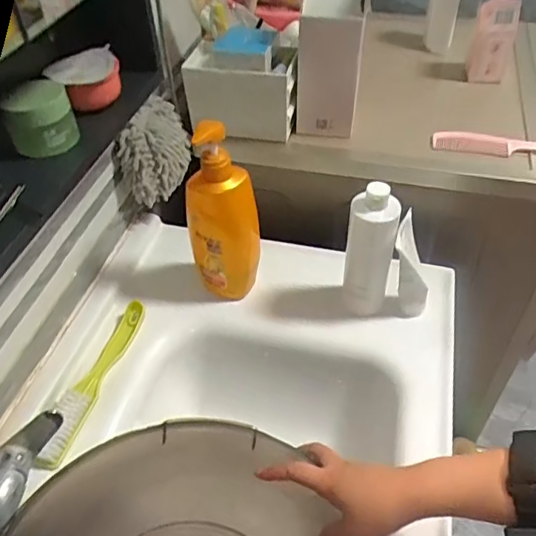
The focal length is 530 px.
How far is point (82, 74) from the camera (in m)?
0.542
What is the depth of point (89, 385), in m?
0.643
